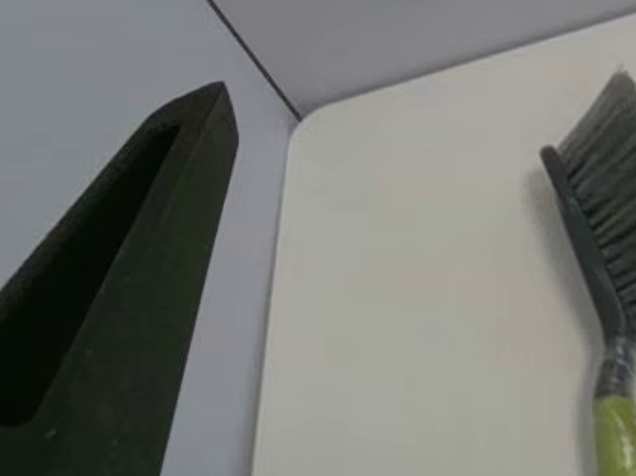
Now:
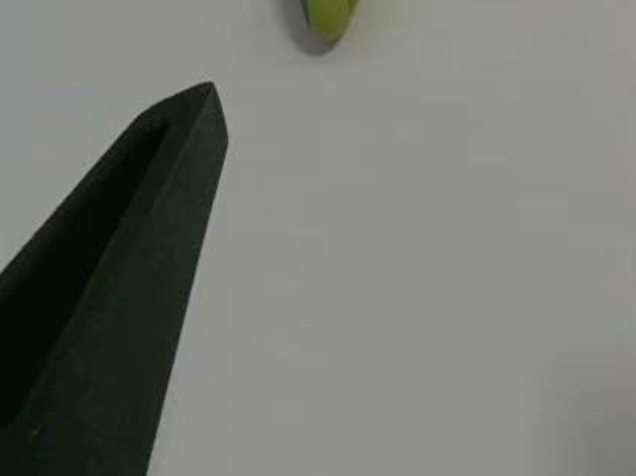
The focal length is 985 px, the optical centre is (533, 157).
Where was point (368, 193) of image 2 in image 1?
out of view
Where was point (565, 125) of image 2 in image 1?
out of view
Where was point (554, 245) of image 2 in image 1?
out of view
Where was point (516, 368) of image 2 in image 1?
out of view
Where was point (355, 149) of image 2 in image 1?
out of view
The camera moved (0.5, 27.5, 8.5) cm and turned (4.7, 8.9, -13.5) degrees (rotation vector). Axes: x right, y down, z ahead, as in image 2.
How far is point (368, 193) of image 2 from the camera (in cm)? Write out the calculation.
In image 1: out of view, so can't triangulate
Depth ≈ 25.5 cm
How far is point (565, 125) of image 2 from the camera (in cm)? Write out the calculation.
In image 1: out of view, so can't triangulate
Depth ≈ 27.1 cm
